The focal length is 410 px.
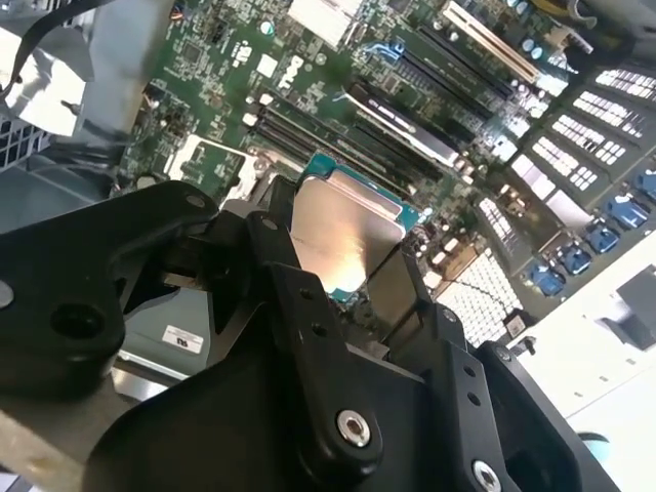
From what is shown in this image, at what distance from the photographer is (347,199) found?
0.448 feet

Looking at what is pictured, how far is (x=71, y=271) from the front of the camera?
68 millimetres

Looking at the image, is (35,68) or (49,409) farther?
(35,68)

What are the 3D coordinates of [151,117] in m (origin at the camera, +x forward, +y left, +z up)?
(0.336, 0.147, 0.107)

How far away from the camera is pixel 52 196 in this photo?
355 mm

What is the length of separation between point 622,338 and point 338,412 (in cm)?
50.2

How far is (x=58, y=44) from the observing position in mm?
249

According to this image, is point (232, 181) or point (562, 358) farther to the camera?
point (562, 358)

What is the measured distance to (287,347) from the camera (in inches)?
2.92

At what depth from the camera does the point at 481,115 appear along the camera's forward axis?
32.0 centimetres

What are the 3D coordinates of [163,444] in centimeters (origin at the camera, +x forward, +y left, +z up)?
(5.6, 2.3, -2.8)

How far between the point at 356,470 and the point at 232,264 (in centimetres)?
6.3

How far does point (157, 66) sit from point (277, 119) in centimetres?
10.1

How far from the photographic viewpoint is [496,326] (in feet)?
0.954

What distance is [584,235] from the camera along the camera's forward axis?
0.254m

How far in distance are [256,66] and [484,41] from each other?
16.9 cm

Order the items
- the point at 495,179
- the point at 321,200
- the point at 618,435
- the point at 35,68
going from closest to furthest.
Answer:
the point at 321,200 < the point at 35,68 < the point at 495,179 < the point at 618,435

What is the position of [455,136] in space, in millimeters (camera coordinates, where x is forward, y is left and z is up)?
(338, -107, 91)

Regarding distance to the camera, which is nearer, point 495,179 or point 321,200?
point 321,200

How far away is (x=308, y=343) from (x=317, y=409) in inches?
0.54

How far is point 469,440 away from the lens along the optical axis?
71 mm

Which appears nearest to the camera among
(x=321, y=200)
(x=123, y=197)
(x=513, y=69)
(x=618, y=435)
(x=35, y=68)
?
(x=123, y=197)

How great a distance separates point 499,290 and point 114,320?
0.978ft
